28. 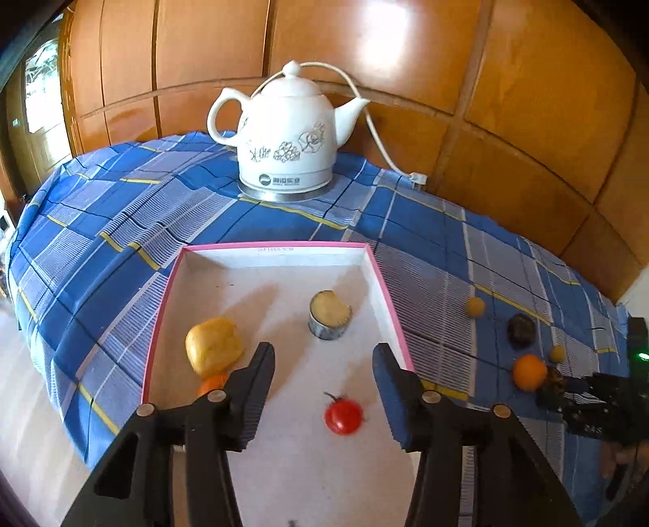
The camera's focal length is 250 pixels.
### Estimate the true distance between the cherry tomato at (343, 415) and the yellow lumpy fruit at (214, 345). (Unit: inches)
3.9

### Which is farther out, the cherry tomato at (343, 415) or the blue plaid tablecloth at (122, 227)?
blue plaid tablecloth

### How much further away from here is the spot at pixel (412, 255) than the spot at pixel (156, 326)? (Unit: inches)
5.1

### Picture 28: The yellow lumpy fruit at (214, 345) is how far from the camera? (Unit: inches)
6.3

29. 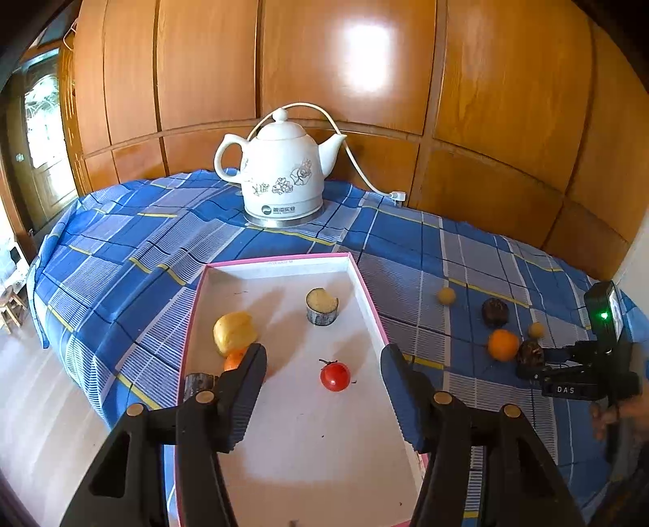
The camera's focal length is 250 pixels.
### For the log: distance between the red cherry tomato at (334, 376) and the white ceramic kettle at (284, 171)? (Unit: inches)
11.9

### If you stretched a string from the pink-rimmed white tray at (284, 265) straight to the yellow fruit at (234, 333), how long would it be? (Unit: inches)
4.5

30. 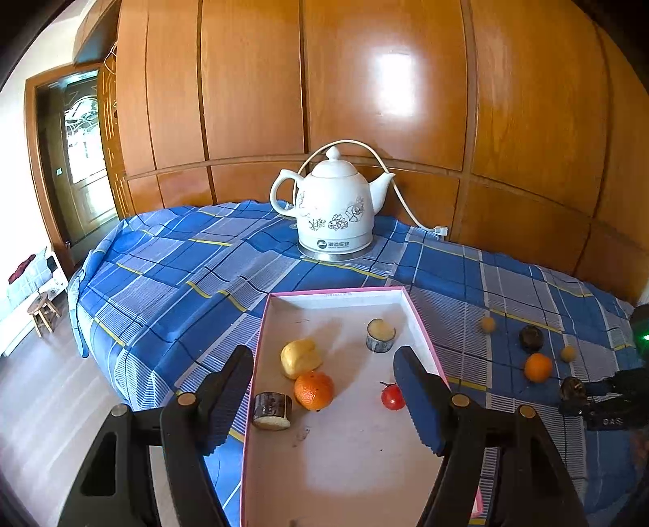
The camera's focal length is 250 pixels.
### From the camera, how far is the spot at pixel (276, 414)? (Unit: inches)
7.4

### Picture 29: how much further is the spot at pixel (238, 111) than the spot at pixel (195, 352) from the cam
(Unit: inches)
10.4

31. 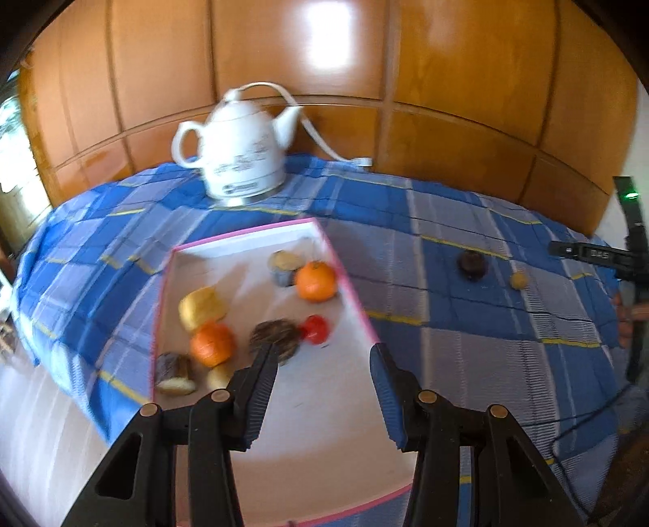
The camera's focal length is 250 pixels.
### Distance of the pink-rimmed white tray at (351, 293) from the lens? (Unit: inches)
8.9

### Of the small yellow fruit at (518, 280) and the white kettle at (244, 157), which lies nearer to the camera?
small yellow fruit

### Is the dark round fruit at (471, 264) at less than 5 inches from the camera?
No

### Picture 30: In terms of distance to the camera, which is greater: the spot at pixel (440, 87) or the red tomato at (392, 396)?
spot at pixel (440, 87)

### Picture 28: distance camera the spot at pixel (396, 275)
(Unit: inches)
10.4

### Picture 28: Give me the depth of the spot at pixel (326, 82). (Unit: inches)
14.0

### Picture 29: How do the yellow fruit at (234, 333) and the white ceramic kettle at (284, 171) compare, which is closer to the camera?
yellow fruit

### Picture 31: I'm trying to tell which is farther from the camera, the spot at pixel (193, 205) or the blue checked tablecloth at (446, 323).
spot at pixel (193, 205)

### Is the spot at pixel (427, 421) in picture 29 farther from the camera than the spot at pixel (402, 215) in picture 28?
No

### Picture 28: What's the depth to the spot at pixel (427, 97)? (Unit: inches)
12.5

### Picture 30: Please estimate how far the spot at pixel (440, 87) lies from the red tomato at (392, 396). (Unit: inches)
21.9

